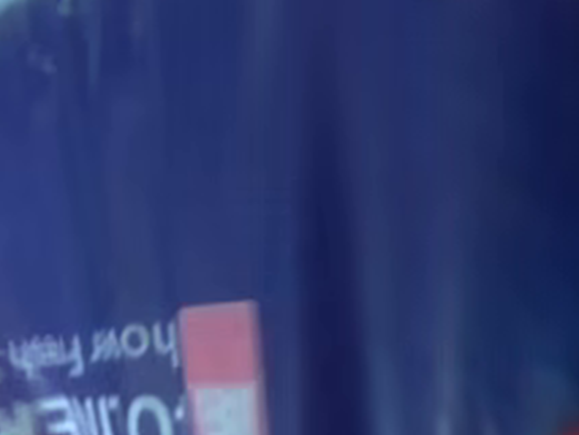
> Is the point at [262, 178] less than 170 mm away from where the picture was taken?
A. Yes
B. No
A
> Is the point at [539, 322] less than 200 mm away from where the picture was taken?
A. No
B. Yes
B
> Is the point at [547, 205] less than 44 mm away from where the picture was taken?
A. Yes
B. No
B
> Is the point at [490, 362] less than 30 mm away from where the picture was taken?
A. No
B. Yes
A
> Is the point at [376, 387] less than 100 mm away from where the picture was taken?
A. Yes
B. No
A
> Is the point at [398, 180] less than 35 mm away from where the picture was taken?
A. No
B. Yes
A
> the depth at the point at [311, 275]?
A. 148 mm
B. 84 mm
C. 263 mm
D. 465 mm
B
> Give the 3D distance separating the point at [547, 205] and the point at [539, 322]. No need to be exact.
11 mm.
